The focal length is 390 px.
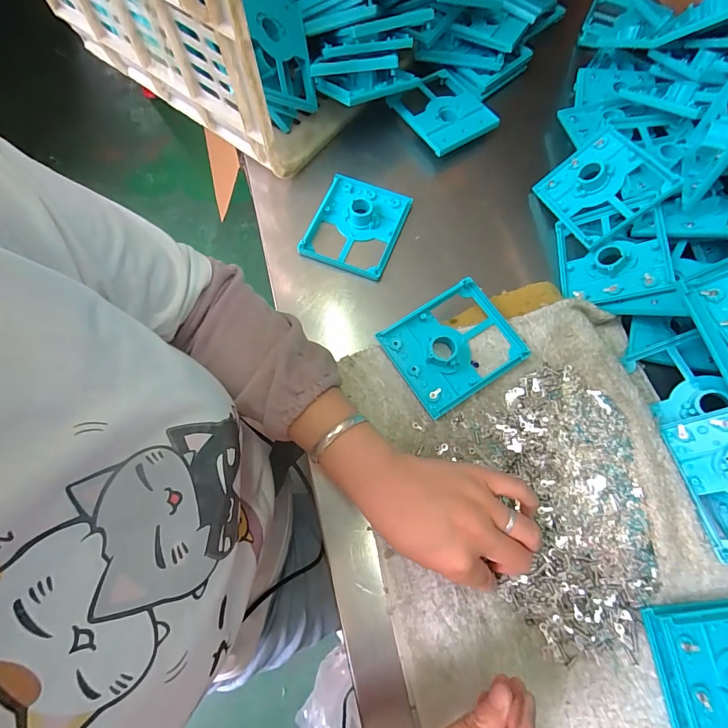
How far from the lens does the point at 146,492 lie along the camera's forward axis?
207 mm

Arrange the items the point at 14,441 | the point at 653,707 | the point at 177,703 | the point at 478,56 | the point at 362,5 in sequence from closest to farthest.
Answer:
the point at 14,441 < the point at 177,703 < the point at 653,707 < the point at 362,5 < the point at 478,56

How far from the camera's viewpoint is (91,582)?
183 mm

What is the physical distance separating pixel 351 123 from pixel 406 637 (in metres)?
0.562

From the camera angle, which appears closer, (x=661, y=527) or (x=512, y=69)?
(x=661, y=527)

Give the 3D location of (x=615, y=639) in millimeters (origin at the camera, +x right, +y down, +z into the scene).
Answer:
(196, 214, 303)

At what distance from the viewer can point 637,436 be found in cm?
34.5

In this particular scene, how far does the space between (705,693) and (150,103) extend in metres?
2.024

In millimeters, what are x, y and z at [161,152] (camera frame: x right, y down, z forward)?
(-799, -834, 1536)

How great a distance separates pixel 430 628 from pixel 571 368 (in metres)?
0.259

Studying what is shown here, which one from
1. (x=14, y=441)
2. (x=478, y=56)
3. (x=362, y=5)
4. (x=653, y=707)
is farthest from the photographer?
(x=478, y=56)

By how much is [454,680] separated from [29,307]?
0.368 m

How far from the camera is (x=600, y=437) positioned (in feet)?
1.131

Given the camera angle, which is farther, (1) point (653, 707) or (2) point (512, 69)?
(2) point (512, 69)

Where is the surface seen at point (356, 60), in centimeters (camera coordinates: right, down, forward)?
(-0.8, -32.8, 42.2)

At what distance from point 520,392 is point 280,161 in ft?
1.185

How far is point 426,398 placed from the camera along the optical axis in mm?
359

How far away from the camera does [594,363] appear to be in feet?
1.222

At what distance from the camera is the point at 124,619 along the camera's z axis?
186mm

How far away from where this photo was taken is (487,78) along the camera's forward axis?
1.678 ft

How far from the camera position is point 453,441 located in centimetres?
35.2

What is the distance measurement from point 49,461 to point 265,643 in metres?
0.403

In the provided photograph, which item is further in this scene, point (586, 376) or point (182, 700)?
point (586, 376)
